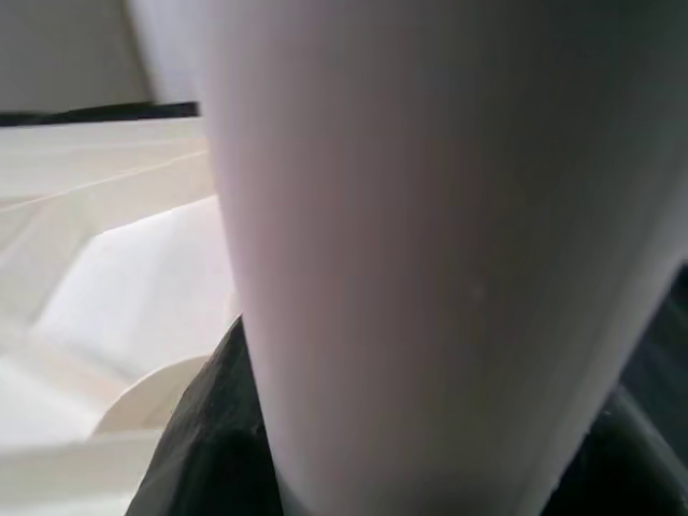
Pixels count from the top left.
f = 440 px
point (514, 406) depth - 5.9cm
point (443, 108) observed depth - 4.2cm
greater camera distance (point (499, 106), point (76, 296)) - Point (76, 296)
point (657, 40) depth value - 4.2cm
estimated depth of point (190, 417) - 6.0cm
